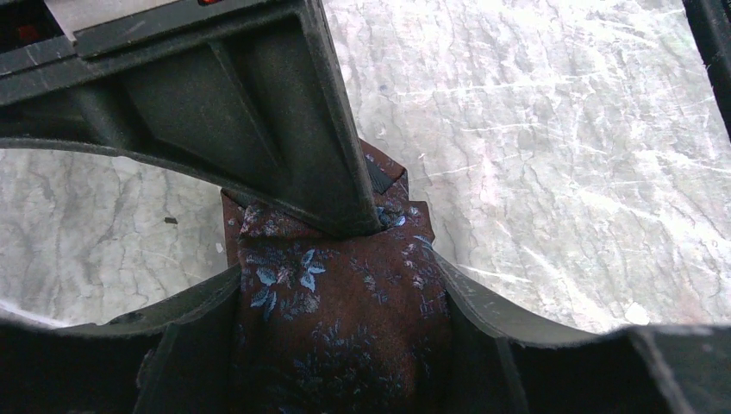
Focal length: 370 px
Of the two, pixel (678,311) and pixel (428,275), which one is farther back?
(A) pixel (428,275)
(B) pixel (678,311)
B
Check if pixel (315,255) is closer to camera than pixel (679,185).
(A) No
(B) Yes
B
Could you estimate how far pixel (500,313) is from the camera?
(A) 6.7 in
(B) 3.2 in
B
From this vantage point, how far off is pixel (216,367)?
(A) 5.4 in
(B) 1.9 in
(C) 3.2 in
C
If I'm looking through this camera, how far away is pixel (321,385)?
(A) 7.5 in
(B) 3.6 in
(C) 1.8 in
B
